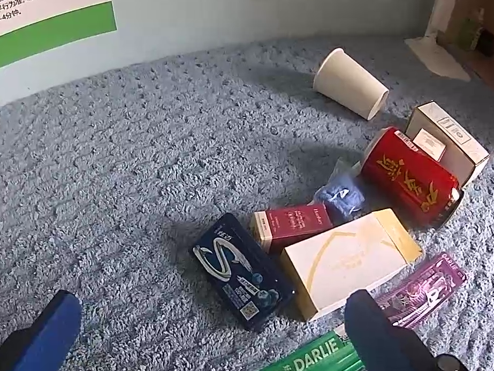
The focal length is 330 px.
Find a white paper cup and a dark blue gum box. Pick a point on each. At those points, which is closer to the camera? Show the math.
White paper cup: at (340, 77), depth ≈ 37.8 cm
Dark blue gum box: at (254, 290), depth ≈ 24.9 cm
Depths: 24.9 < 37.8
Answer: dark blue gum box
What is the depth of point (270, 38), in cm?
53.1
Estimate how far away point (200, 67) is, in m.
0.479
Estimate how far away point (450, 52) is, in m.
0.540
